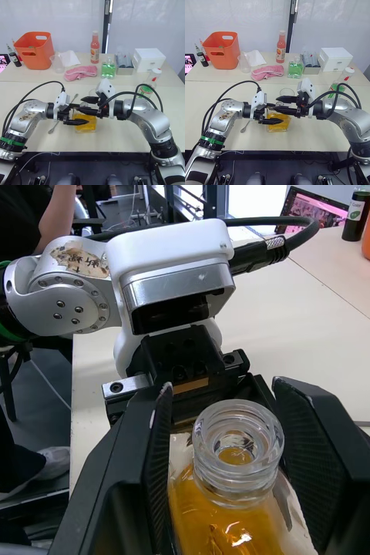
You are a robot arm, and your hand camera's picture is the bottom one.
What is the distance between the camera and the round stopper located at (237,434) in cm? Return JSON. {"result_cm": 10}
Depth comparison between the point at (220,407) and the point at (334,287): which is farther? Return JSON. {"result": "point at (334,287)"}
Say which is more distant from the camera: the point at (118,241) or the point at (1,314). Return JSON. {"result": "point at (1,314)"}
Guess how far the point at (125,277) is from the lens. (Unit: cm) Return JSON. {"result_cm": 10}
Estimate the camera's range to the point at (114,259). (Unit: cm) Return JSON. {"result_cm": 10}
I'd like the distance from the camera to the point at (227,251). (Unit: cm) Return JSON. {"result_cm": 10}
